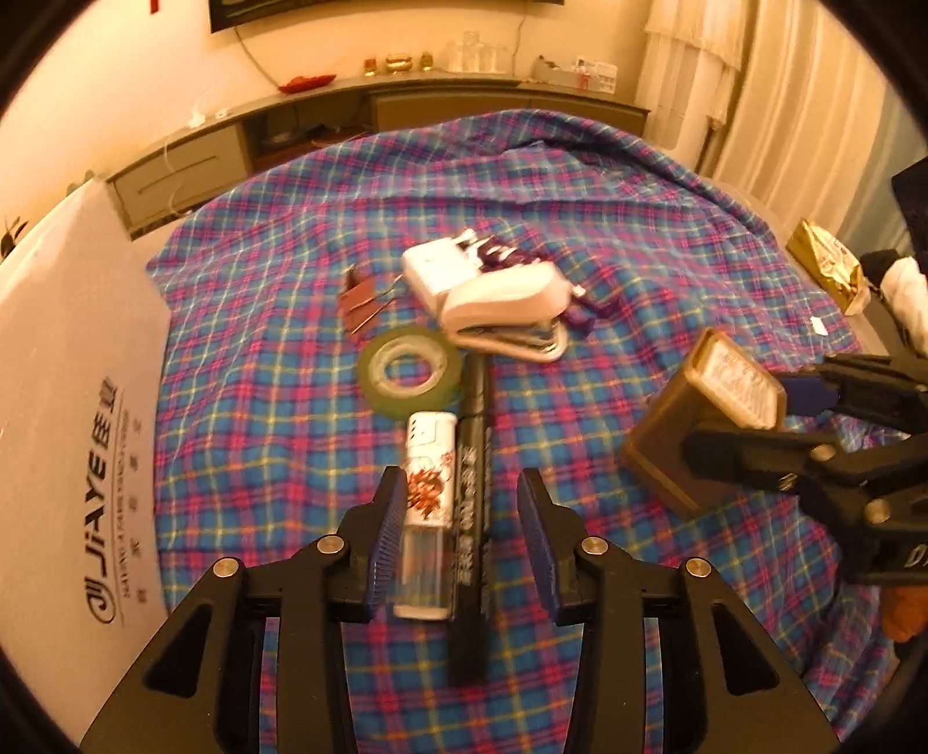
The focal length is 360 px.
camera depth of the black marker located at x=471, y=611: 10 cm.
